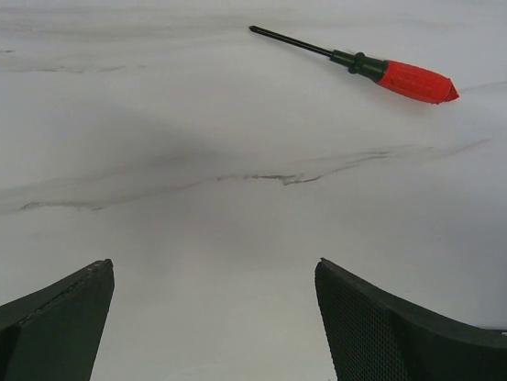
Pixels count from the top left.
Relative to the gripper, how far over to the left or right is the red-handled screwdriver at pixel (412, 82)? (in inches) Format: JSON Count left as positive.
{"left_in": -6.4}
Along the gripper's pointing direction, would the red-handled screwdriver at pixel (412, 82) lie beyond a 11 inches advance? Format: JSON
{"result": false}
